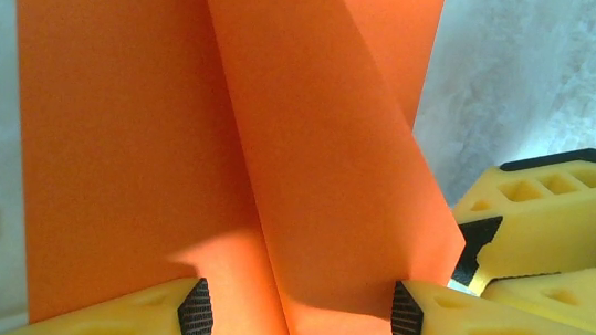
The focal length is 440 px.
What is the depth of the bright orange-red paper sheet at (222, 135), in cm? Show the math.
Physical size ≈ 6.8 cm
Edge pixels: (22, 137), (410, 135)
Size in the image = √((410 - 22)² + (137 - 135)²) = 388 px
Distance = focal length · physical size / size in the image = 440 · 6.8 / 388 = 7.7 cm
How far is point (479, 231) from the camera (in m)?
0.118
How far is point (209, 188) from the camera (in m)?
0.088
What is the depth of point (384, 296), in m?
0.099
